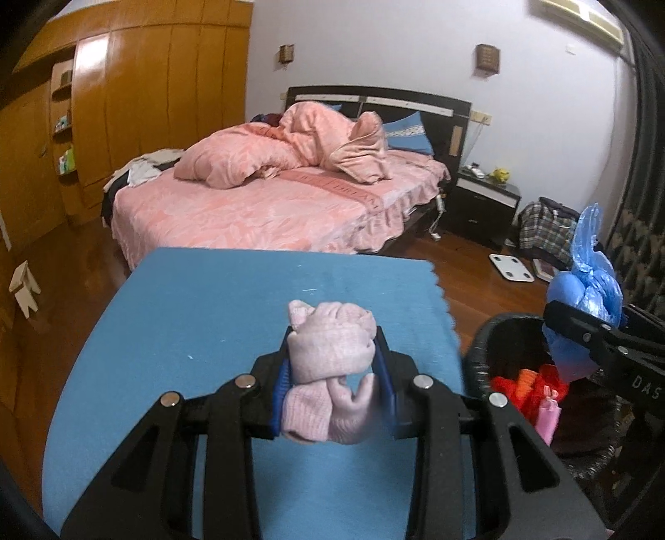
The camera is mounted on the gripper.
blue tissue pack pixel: Not visible.
pixel (224, 393)–the dark nightstand at (482, 204) distance: 1.901 metres.
farther of pixel (276, 358) and the white scale: The white scale.
farther target (pixel (383, 164), the bed at (270, 207)): Pixel (383, 164).
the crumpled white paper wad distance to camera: Not found.
plaid bag pixel: (545, 232)
sensor-to-pixel (499, 106) distance: 1.384 metres.
